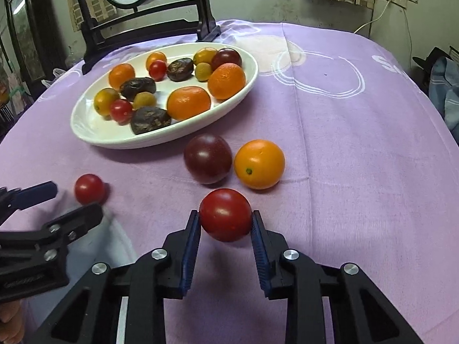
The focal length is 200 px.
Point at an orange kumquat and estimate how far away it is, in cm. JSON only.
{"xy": [259, 164], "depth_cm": 13.8}
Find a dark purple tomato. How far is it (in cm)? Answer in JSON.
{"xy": [207, 158], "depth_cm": 14.5}
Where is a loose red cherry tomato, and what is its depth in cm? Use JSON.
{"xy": [90, 188], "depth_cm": 14.5}
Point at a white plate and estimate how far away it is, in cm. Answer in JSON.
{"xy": [109, 141], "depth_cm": 15.6}
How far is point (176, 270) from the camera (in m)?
0.071
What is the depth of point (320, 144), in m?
0.175
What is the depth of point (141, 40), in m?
0.402
